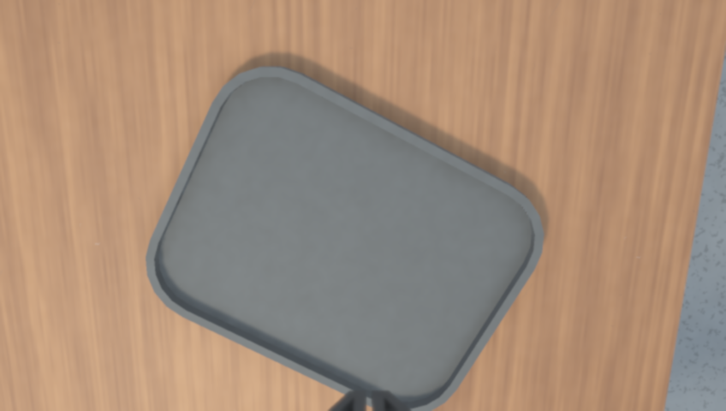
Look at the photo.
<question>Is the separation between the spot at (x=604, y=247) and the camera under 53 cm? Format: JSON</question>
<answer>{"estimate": true}</answer>
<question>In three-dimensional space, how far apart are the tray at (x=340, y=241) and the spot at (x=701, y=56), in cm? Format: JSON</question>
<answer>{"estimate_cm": 21.2}</answer>
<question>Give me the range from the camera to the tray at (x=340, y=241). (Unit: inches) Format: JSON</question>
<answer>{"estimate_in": 13.4}</answer>
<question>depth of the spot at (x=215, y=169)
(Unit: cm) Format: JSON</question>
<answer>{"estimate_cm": 33.1}</answer>
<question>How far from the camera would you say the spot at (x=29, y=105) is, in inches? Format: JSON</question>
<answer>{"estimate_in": 12.9}</answer>
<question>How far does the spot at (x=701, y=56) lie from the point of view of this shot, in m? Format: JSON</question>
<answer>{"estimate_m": 0.311}</answer>
